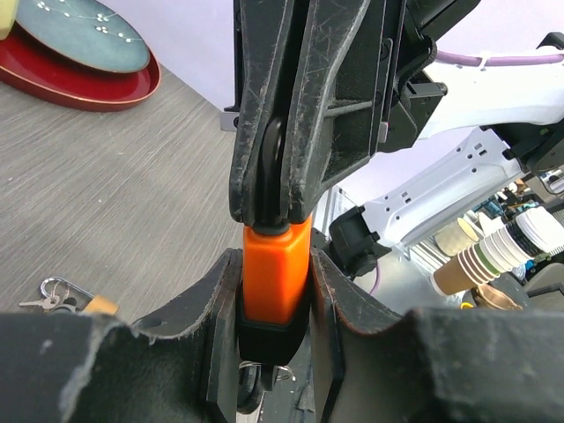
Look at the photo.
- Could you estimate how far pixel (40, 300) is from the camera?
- 0.32 m
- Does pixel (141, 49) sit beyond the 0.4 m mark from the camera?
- yes
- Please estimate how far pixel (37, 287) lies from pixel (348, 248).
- 0.37 m
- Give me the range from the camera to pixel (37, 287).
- 0.33 m
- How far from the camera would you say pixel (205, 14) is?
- 0.66 m
